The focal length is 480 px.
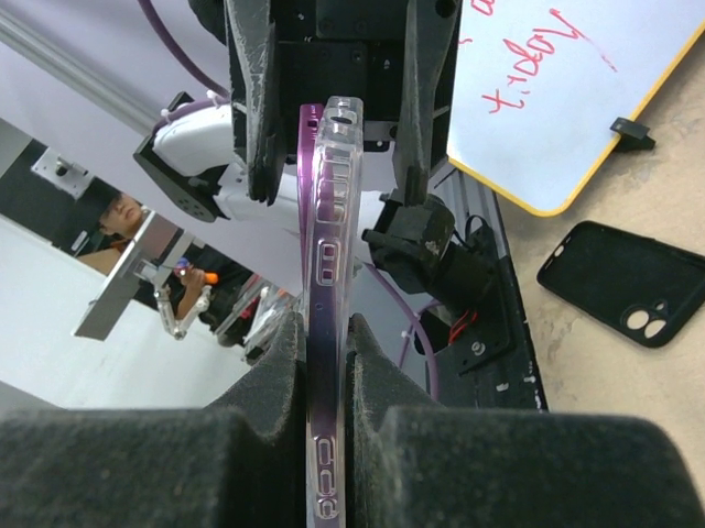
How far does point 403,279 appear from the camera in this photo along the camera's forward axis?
49.6 cm

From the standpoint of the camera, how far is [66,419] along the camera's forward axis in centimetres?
3.3

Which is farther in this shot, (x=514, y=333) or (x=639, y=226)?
(x=514, y=333)

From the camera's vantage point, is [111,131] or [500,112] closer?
[500,112]

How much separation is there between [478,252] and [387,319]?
17.4 centimetres

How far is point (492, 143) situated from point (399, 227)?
136mm

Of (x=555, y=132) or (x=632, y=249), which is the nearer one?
(x=632, y=249)

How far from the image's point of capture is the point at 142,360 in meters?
2.747

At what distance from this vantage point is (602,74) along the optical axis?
478mm

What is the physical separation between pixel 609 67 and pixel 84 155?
0.997 m

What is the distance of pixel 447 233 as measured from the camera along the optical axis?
1.599ft

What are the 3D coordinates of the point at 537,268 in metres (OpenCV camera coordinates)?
(0.188, 0.005, 0.497)

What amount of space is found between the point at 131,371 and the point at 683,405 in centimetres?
285.2

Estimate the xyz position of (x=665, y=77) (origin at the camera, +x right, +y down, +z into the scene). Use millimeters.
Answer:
(296, -176, 463)

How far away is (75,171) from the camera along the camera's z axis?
1122mm

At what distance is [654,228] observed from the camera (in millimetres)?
405

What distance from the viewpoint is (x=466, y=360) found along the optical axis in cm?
49.5
